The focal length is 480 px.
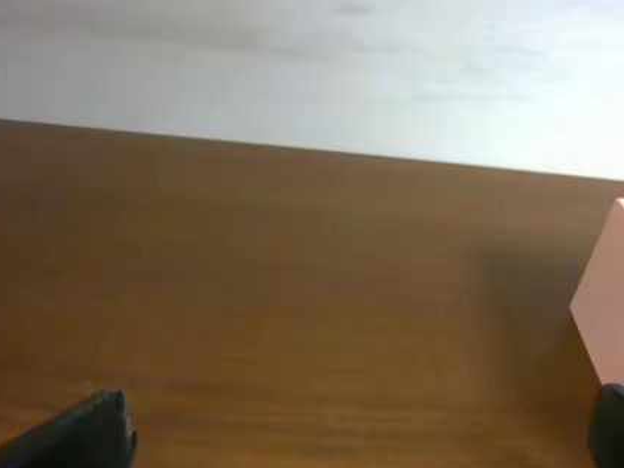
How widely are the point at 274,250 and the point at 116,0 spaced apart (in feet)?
1.160

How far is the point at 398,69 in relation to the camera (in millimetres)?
556

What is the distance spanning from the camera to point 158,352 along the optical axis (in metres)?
0.329

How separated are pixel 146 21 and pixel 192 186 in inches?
8.05

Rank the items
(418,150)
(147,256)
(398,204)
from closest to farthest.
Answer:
(147,256)
(398,204)
(418,150)

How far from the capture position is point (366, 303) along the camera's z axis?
37.5 centimetres

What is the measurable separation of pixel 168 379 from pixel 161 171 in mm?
300

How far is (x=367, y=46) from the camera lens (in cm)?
54.8

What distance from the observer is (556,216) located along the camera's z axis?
49.9 cm

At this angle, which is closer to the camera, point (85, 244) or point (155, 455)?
point (155, 455)

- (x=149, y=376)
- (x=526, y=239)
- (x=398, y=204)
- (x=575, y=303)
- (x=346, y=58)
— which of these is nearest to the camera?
(x=149, y=376)

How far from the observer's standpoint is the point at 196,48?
1.899 feet

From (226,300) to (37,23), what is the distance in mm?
440

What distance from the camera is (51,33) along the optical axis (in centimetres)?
59.4

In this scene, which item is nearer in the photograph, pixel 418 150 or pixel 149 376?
pixel 149 376

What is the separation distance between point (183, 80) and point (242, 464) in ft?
1.553

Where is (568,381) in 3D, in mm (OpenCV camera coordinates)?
(175, 101, 309)

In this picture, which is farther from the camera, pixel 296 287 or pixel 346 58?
pixel 346 58

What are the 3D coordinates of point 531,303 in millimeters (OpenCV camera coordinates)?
(179, 57, 376)

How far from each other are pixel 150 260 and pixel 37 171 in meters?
0.223

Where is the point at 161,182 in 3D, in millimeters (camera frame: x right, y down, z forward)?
(-158, -55, 532)

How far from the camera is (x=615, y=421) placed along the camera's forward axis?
81 mm

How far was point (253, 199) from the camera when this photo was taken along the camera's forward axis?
19.99 inches
